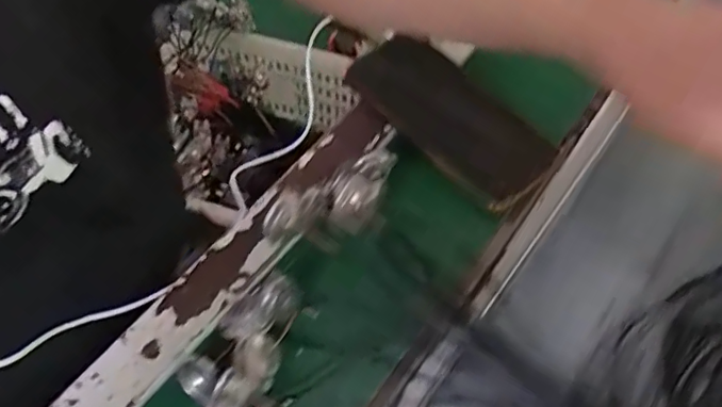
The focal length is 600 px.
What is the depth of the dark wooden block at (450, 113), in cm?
42.4
